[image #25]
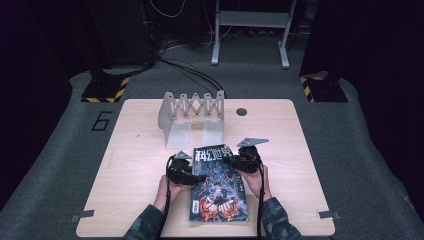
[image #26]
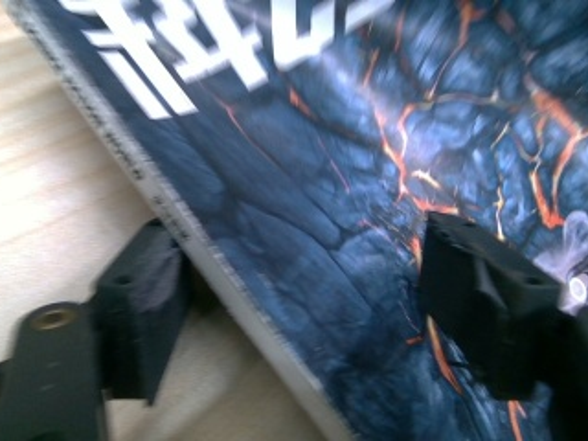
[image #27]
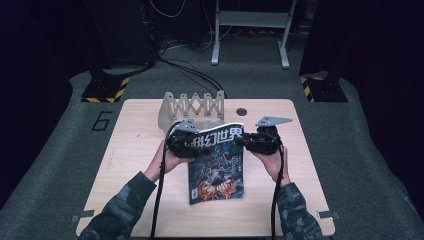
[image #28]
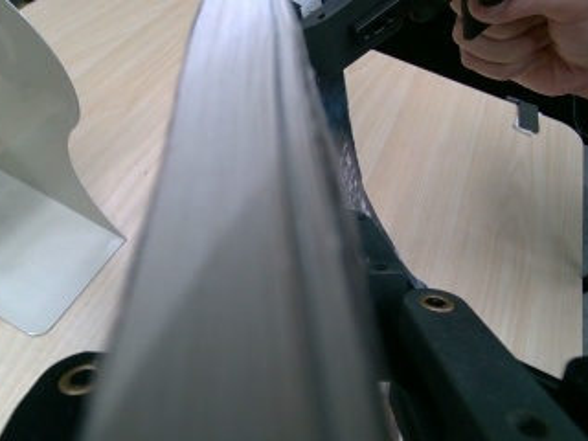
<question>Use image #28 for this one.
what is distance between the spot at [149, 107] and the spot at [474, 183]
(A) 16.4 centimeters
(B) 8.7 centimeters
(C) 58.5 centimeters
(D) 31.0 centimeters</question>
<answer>(D) 31.0 centimeters</answer>
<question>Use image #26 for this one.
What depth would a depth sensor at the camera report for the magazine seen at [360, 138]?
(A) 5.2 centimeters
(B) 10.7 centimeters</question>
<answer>(B) 10.7 centimeters</answer>
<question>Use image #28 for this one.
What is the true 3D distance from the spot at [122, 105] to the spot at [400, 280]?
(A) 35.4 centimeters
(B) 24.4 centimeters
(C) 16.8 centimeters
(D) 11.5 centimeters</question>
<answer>(A) 35.4 centimeters</answer>
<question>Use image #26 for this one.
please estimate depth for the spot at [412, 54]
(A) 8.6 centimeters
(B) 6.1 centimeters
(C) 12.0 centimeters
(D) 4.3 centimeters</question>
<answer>(C) 12.0 centimeters</answer>
